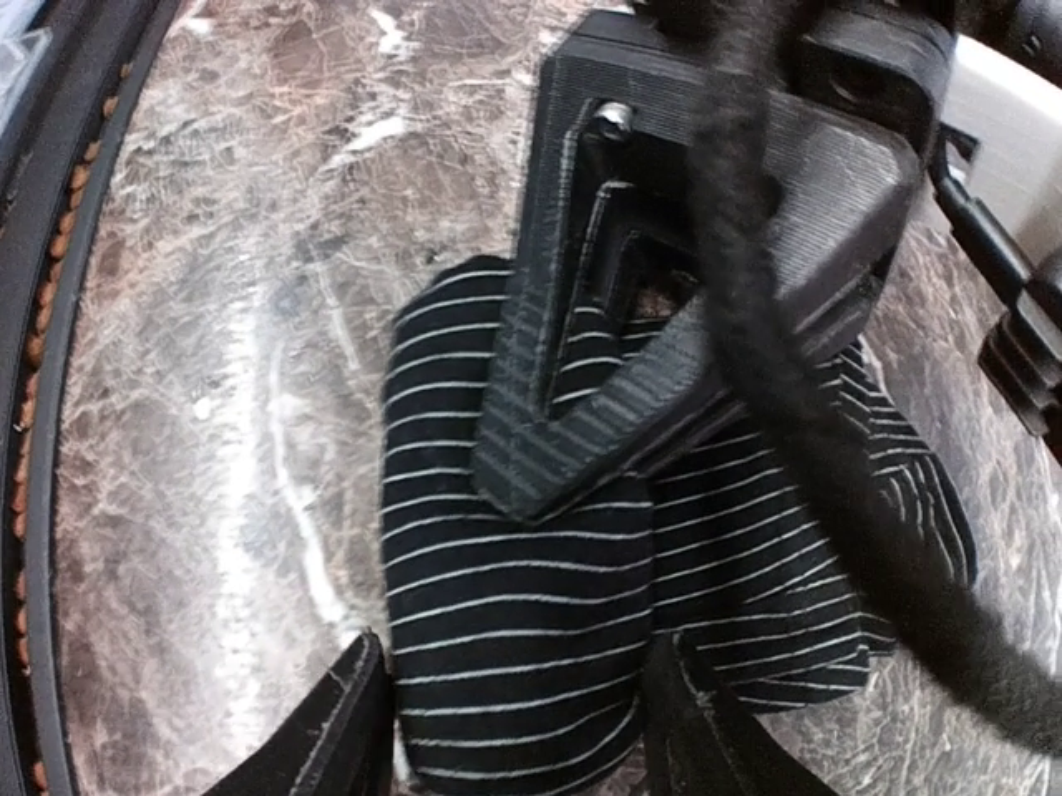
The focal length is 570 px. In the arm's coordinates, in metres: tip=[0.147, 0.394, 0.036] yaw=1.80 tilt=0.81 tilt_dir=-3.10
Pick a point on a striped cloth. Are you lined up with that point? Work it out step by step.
Striped cloth: at (525, 626)
Spot straight below the gripper: (517, 685)
Offset right in the image: about -0.002 m
Offset up in the image: about 0.013 m
Image right, in the arm's axes = (cos(yaw), sin(yaw)) = (cos(1.80), sin(1.80)) = (-0.227, 0.974)
Image up, in the arm's axes = (-sin(yaw), cos(yaw)) = (-0.974, -0.227)
Move = offset right * image right + offset up * image up = -0.002 * (-0.227, 0.974) + 0.013 * (-0.974, -0.227) = (-0.012, -0.005) m
Target = tip + move = (0.147, 0.394) + (-0.012, -0.005) = (0.135, 0.389) m
Distance to move = sqrt((-0.012)^2 + (-0.005)^2) = 0.013 m
Lined up (within 0.02 m)? 0.013 < 0.02, so yes
